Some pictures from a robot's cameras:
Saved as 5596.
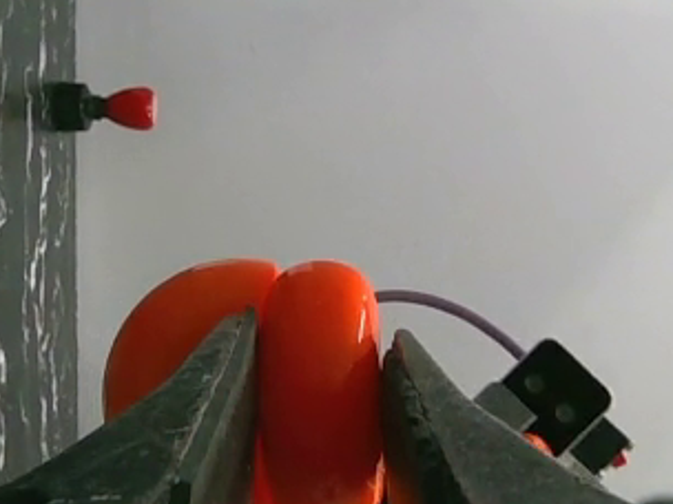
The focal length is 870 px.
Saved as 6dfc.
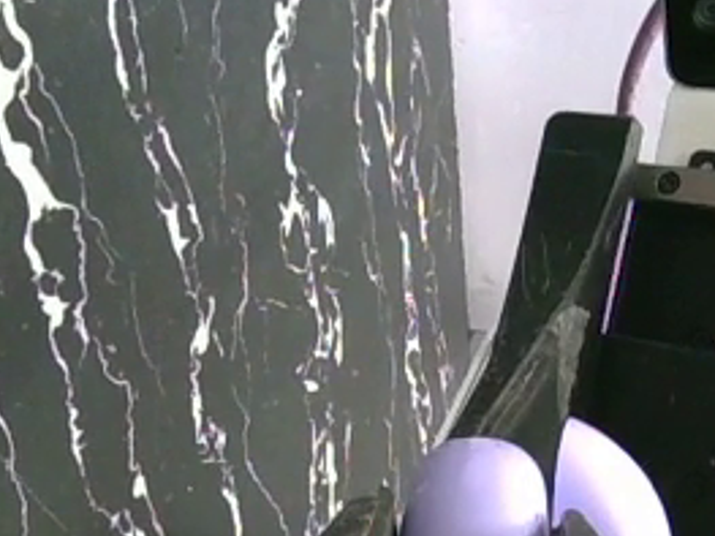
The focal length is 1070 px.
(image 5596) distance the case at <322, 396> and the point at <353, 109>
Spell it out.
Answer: six hundred ninety-seven millimetres
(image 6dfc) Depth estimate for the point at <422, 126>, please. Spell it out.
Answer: five hundred ninety-five millimetres
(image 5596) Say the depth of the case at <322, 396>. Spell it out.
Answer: one hundred thirty-two millimetres
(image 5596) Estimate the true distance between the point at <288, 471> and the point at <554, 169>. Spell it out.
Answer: seven hundred thirty-three millimetres
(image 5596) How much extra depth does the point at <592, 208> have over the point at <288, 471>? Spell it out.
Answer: six hundred ninety-seven millimetres
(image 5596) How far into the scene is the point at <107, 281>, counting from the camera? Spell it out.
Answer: eight hundred eight millimetres
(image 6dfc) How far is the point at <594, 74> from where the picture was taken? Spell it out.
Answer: six hundred fifty-one millimetres
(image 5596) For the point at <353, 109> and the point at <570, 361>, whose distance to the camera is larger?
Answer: the point at <353, 109>
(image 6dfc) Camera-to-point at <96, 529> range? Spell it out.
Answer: three hundred five millimetres
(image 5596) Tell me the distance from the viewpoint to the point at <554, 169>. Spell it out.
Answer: eight hundred twenty-five millimetres
